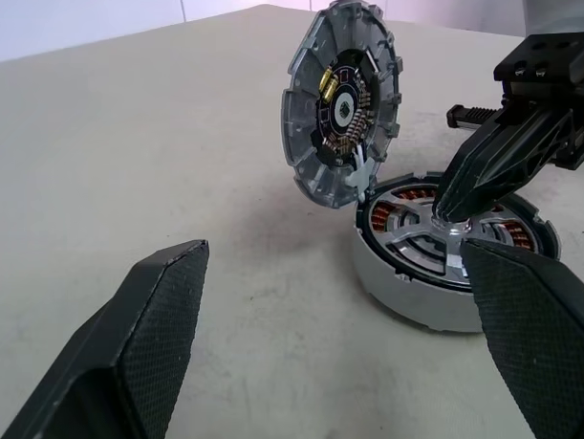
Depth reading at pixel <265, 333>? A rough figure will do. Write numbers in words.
Six inches
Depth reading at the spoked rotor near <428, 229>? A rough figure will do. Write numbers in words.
Seven inches
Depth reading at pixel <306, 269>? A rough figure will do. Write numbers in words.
Eight inches
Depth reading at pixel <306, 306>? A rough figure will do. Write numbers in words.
Seven inches
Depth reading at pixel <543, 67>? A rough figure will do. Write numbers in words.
Seven inches
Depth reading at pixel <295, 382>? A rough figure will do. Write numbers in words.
Six inches
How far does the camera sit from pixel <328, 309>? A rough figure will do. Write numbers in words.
Seven inches
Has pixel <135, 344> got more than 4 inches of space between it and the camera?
Nope
